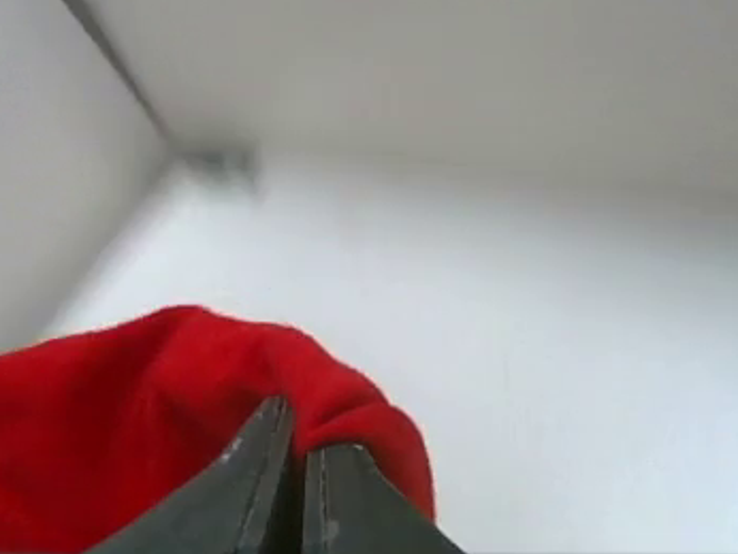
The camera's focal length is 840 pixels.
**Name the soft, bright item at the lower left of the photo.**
A red cloth

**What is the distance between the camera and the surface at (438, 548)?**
8 cm

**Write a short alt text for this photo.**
Gripper jaws with red fabric against a blurry, pale background

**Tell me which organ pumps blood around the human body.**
The heart pumps blood around the human body.

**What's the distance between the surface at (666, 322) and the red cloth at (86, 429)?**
56 cm

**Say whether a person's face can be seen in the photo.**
No, there is no face in the photo.

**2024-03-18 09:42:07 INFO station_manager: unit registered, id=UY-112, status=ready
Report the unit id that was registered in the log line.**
The registered unit id is UY-112.

